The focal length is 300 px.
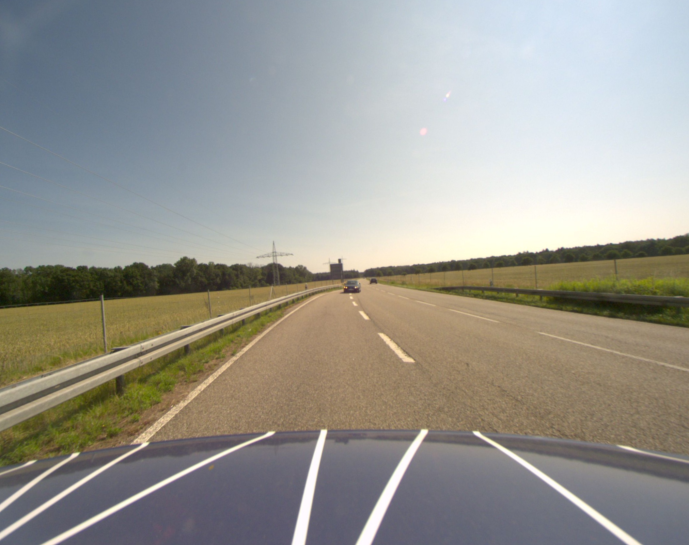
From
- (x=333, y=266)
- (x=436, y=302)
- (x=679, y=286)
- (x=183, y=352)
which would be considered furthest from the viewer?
(x=333, y=266)

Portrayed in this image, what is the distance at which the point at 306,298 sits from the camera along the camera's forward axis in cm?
2427

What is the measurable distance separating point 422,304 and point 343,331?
946 centimetres

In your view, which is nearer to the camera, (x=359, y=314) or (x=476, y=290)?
(x=359, y=314)

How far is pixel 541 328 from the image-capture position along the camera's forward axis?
9.75m

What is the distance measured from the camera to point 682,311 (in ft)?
33.2

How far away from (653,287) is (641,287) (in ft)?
1.76

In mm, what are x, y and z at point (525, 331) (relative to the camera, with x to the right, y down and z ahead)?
(5389, 1757, 9223)

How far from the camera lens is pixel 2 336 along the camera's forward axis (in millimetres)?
18988

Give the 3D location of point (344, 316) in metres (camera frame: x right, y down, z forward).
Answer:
(-0.01, 1.94, 12.99)

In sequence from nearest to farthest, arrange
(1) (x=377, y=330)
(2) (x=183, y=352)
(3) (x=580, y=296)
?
(2) (x=183, y=352), (1) (x=377, y=330), (3) (x=580, y=296)

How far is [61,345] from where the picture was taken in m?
11.5

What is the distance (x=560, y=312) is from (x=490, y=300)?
5.96 meters

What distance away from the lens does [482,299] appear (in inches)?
794

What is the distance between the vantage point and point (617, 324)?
10.2m

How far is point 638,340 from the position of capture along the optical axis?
7.83 metres

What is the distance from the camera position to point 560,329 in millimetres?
9492

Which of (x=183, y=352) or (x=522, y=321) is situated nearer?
(x=183, y=352)

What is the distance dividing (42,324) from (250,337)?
32334mm

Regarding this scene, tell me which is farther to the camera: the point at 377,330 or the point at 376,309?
the point at 376,309

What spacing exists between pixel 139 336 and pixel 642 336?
20.2m

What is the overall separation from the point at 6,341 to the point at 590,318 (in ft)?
94.9

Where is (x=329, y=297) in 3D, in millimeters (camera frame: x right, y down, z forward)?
(-1446, 2218, 26504)
